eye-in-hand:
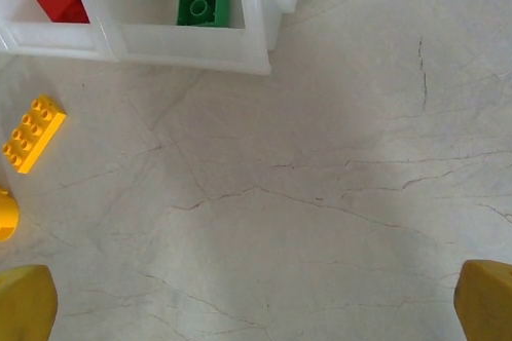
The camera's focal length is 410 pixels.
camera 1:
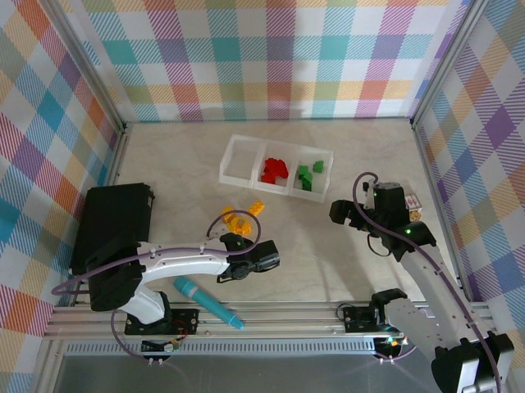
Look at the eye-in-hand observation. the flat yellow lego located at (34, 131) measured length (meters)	0.066
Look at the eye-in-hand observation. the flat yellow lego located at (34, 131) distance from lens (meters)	0.342
